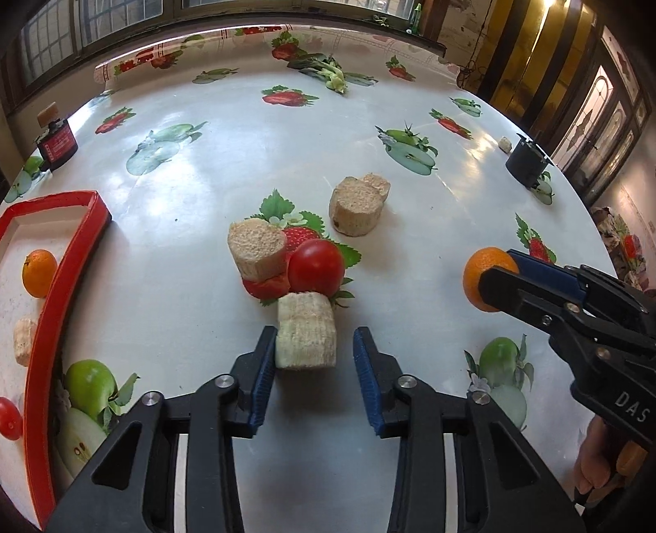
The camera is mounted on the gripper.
Could you estimate how far the surface at 187,196 is from the camera (cm)? Round it. 17
Tell me the distance from the viewpoint to the surface at 124,210. Give it in cm. Round it. 16
What is the distance between the surface at 487,182 and the surface at 373,308, measured point to point (cm)? Round it. 24
Give me the range from the camera to the surface at 211,279. Give it in cm. Round it. 14
How much farther from the camera is the surface at 487,182 than the surface at 379,345 (cm)? Round it. 11
So how far away from us is the surface at 227,256 in this picture (cm)? Round it. 15
